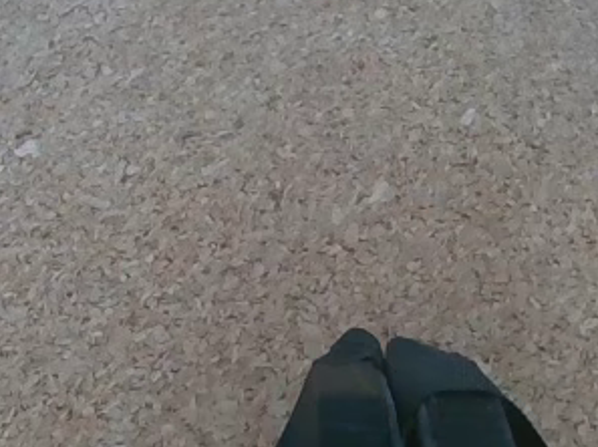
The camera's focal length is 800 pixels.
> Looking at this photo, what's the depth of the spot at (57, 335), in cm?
Approximately 11.5 cm.
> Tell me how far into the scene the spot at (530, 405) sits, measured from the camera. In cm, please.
Approximately 10.7 cm.
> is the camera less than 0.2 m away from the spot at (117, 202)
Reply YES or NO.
YES.
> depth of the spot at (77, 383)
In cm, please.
Approximately 10.9 cm.
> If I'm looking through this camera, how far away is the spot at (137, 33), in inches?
Approximately 6.6 in.
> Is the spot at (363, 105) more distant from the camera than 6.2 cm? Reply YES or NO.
YES.
